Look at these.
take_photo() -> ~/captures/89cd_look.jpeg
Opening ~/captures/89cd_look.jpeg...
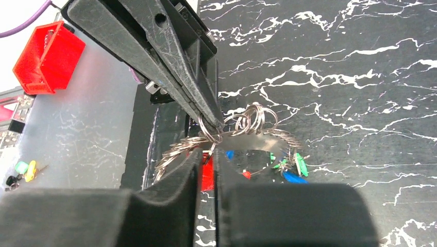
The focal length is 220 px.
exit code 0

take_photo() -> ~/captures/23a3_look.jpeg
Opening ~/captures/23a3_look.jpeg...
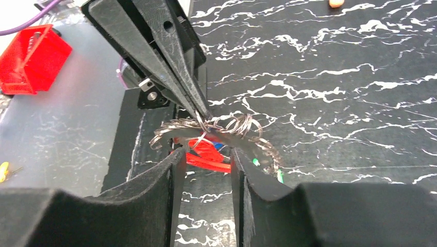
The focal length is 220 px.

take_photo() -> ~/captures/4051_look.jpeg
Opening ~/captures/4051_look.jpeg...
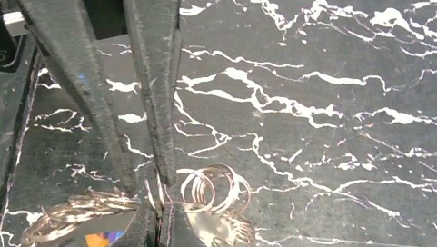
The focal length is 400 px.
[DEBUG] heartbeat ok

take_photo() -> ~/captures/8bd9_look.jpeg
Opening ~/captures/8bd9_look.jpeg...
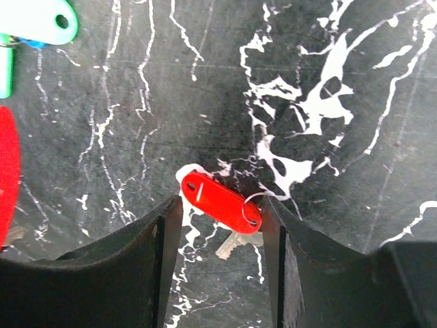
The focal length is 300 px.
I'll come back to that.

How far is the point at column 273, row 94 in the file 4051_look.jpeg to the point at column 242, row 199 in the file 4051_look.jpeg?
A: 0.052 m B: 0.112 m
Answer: B: 0.112 m
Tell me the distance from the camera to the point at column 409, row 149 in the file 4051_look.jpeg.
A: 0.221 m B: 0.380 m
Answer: B: 0.380 m
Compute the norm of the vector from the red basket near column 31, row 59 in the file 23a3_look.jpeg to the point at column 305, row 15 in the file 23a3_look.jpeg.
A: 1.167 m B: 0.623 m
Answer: B: 0.623 m
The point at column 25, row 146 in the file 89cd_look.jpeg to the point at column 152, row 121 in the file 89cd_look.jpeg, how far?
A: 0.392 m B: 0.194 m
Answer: A: 0.392 m
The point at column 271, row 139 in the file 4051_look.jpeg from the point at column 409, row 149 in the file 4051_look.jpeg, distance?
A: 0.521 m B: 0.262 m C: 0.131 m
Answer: C: 0.131 m
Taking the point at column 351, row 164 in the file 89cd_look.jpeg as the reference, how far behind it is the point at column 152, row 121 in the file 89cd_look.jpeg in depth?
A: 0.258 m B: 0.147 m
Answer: B: 0.147 m
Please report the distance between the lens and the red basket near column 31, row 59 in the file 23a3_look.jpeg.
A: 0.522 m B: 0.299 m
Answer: A: 0.522 m
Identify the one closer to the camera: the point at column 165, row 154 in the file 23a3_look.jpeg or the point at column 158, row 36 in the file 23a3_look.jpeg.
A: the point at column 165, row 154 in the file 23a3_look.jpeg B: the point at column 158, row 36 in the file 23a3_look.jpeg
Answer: B: the point at column 158, row 36 in the file 23a3_look.jpeg
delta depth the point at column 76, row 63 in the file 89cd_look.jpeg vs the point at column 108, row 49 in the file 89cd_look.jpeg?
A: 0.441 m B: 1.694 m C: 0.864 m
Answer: A: 0.441 m
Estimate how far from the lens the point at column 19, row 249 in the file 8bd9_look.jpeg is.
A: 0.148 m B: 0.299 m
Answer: B: 0.299 m
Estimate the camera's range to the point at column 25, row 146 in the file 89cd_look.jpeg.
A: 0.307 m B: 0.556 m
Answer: B: 0.556 m
